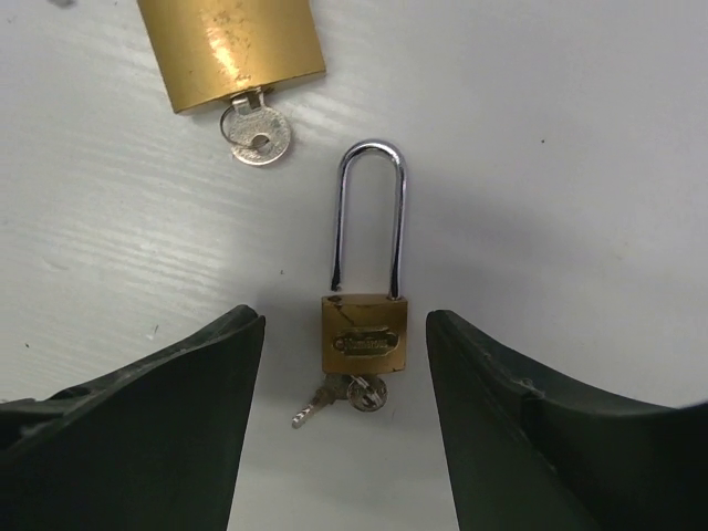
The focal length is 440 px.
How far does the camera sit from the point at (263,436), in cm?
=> 16.9 cm.
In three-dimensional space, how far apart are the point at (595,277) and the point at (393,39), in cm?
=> 11.3 cm.
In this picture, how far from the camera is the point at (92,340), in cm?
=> 15.6 cm.
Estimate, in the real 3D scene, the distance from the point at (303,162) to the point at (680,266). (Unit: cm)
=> 14.8 cm.
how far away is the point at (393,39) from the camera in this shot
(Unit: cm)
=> 14.1 cm.
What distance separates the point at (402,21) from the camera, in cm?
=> 14.0 cm.
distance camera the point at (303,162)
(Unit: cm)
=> 14.8 cm.
